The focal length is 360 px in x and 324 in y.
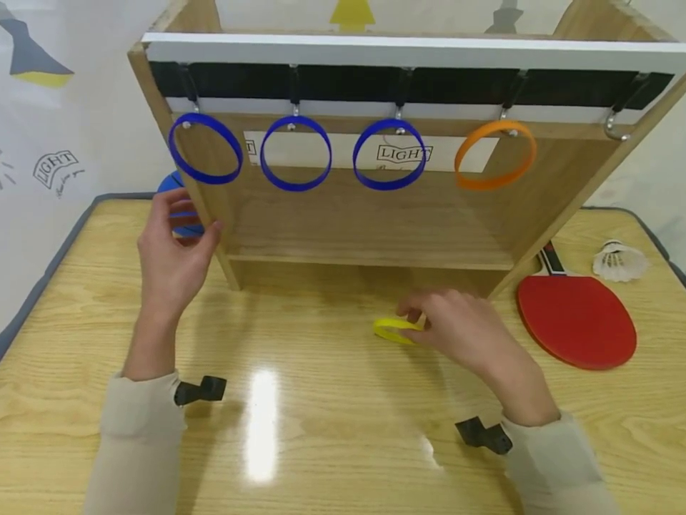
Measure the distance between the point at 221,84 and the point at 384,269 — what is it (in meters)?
0.39

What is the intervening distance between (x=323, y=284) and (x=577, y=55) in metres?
0.41

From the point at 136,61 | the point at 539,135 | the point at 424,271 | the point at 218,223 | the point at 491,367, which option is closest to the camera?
the point at 136,61

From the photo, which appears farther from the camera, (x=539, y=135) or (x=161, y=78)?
(x=539, y=135)

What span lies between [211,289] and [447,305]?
1.143 ft

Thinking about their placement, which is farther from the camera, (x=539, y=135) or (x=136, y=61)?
(x=539, y=135)

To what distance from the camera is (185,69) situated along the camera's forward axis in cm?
25.1

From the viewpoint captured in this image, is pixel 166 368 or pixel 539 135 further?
pixel 166 368

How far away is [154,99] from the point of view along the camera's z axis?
27.1cm

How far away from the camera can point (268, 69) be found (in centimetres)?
25.4

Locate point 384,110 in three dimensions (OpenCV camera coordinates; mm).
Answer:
(32, -129, 287)

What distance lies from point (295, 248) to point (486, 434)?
306 mm

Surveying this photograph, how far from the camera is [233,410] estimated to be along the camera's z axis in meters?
0.43

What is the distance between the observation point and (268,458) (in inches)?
15.93

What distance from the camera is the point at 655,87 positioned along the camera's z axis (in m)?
0.27

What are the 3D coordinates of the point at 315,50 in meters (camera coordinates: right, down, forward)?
(-0.019, -0.156, 0.243)

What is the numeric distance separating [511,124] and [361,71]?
0.12 metres

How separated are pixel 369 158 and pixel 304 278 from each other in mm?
251

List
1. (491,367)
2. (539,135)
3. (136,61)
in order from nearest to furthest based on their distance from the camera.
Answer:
1. (136,61)
2. (539,135)
3. (491,367)

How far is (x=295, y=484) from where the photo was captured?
39.4 cm

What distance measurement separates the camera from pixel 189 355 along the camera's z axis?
47.4 centimetres

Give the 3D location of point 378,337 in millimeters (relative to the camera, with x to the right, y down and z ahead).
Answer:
(49, 125, 507)

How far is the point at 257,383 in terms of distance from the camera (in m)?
0.45
